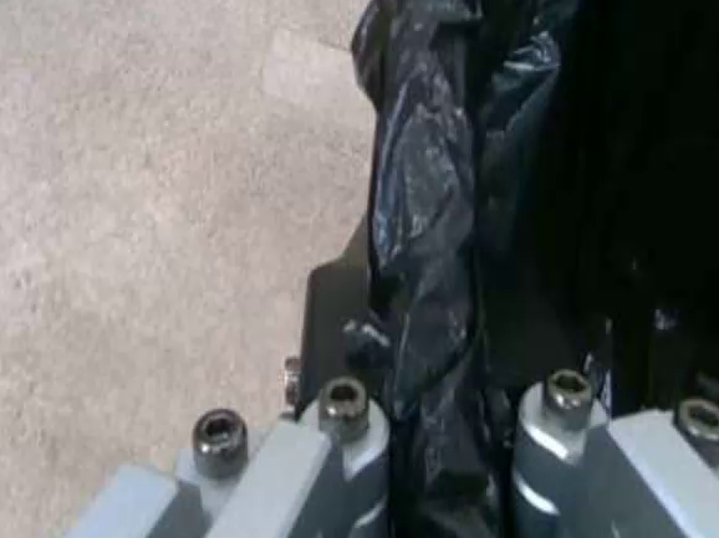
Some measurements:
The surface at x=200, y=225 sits 30.7 centimetres from the camera.
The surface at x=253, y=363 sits 28.8 centimetres from the camera.
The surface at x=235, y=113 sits 33.1 centimetres from the camera.
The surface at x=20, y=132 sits 31.0 centimetres from the camera.
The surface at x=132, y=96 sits 32.4 centimetres from the camera.
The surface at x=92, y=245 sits 29.6 centimetres from the camera.
